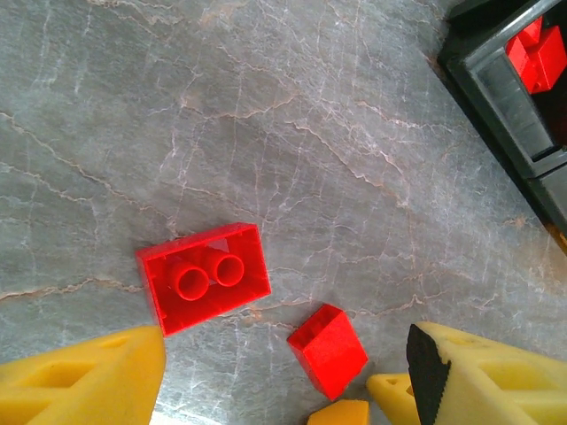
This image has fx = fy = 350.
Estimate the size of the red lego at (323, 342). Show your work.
Real span ~ 4.2 cm
Endpoints: (305, 323), (355, 376)
Span in the image = sqrt((355 - 305)**2 + (376 - 323)**2) = 73 px
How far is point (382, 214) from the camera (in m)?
0.22
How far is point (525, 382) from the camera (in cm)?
6.8
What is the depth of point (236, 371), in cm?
17.2
